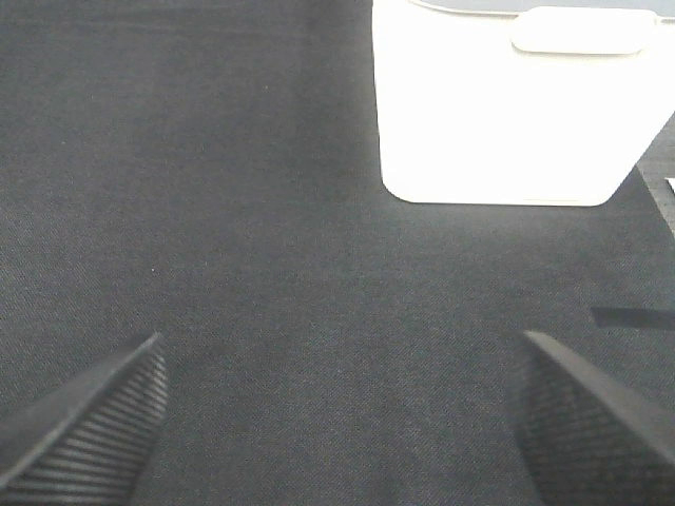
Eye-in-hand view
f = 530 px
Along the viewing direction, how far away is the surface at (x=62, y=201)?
about 46.5cm
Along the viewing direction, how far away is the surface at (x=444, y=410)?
about 35.5cm
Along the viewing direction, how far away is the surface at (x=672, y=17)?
about 33.1cm
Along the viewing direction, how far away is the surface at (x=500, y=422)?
about 35.1cm
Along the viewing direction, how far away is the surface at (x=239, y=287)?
about 41.3cm
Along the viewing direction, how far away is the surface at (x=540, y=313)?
about 40.6cm
